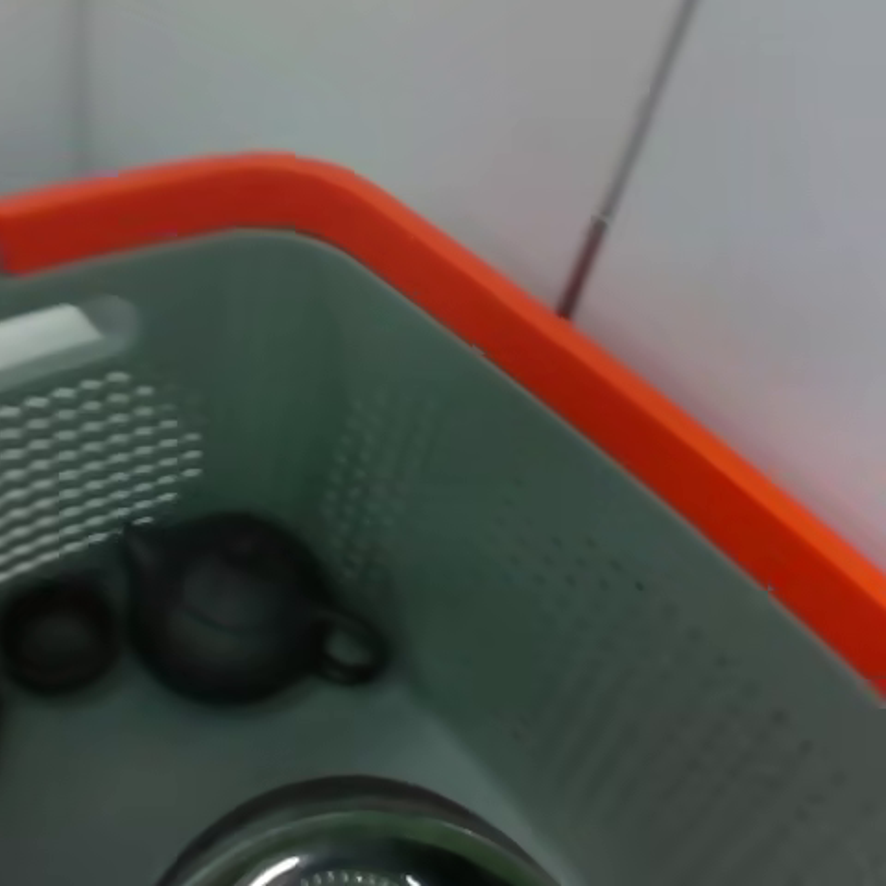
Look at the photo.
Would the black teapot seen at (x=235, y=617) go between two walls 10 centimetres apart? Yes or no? yes
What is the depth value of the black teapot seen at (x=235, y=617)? roughly 41.0 centimetres
